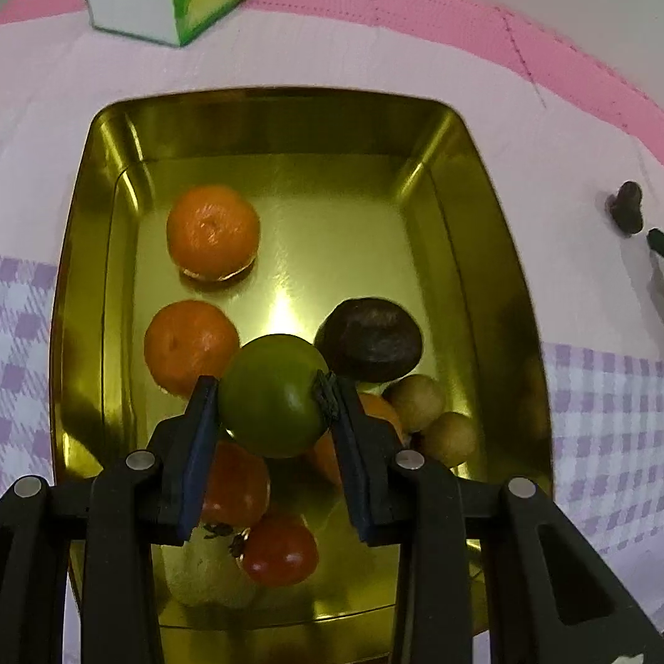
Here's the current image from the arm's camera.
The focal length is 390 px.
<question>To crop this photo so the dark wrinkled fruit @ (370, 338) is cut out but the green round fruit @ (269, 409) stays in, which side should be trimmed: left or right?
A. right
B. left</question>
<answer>A. right</answer>
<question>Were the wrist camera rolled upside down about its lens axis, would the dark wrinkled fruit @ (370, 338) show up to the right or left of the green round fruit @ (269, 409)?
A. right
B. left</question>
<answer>B. left</answer>
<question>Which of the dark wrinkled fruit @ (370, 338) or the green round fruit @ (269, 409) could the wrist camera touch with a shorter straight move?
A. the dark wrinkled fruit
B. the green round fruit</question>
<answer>B. the green round fruit</answer>
